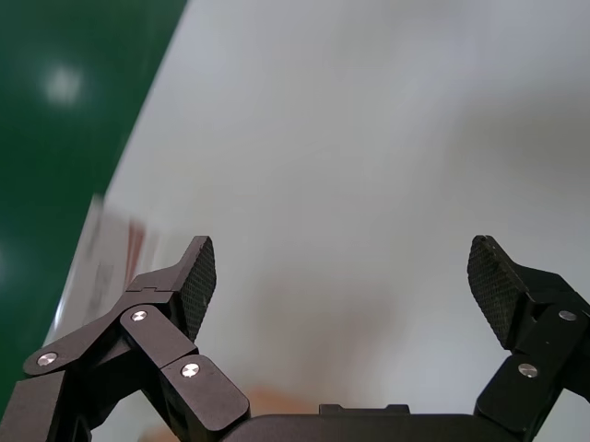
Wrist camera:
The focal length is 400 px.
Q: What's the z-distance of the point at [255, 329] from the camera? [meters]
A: 0.409
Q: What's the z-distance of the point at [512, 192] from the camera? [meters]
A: 0.439
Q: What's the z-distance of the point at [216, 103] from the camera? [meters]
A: 0.481
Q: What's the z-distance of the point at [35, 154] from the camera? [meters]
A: 0.472
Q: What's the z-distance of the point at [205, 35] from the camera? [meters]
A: 0.507
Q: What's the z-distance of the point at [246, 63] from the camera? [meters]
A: 0.494
